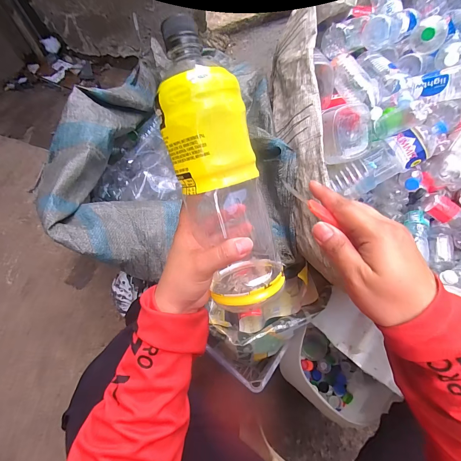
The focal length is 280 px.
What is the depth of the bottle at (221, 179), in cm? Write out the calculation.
Edges: (174, 14), (244, 309)
True span ≈ 28.9 cm
Span in the image = √((244 − 174)² + (309 − 14)²) = 303 px
Distance from the camera = focal length × true span ÷ span in the image = 280 × 28.9 ÷ 303 = 26.7 cm
